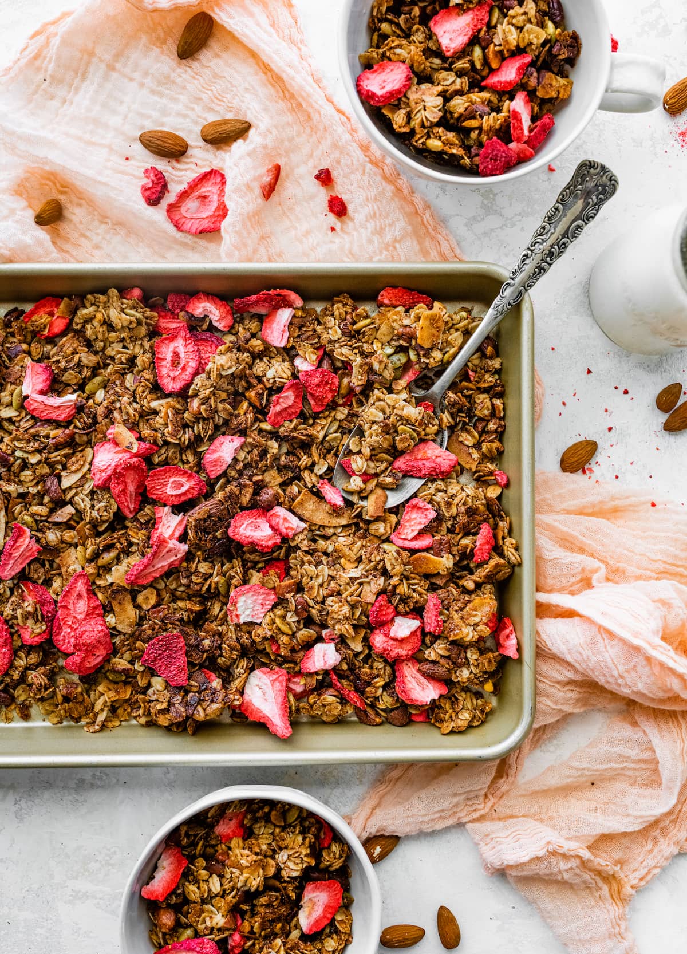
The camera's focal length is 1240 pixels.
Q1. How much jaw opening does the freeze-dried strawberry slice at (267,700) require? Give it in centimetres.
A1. 2.4 centimetres

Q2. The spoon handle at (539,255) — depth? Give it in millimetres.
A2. 591 millimetres

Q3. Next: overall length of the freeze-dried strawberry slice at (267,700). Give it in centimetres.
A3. 3.6 centimetres

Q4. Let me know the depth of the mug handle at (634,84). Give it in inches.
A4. 23.7 inches

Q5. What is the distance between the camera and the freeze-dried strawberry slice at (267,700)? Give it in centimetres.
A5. 61.6 centimetres

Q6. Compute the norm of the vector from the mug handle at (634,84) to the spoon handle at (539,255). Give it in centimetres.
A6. 9.8 centimetres

